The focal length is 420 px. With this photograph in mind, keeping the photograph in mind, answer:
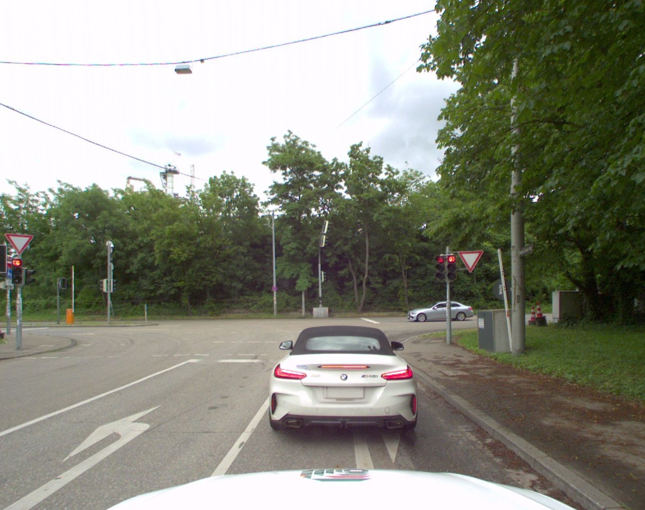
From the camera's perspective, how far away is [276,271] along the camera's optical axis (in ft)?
134

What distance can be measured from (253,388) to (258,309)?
33203 millimetres

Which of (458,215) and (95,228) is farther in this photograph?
(95,228)

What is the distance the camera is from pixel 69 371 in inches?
405

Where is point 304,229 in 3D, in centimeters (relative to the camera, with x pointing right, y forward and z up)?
(-178, 4166, 238)

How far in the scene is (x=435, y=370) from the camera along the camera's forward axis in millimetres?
9547

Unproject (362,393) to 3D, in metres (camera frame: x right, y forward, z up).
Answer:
(0.46, 4.68, -1.58)

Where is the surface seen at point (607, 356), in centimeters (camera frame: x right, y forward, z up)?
(644, 914, -226)

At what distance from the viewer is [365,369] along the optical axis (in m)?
4.62

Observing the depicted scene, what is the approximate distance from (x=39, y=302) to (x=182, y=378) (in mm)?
40272

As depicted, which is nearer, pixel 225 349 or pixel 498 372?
pixel 498 372

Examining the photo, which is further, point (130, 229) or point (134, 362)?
point (130, 229)

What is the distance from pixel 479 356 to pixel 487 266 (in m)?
31.2

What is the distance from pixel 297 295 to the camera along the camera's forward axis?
4150cm

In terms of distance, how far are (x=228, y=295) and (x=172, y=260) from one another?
709cm

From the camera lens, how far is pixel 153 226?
125 ft

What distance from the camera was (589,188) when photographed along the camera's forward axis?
535cm

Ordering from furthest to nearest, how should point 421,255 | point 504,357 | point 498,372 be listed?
point 421,255
point 504,357
point 498,372

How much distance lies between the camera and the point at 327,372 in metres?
4.66

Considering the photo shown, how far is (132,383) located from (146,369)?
1921 mm

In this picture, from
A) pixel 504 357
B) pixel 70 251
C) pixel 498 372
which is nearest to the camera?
pixel 498 372

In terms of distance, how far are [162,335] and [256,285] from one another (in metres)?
23.8

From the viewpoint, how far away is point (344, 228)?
4031cm
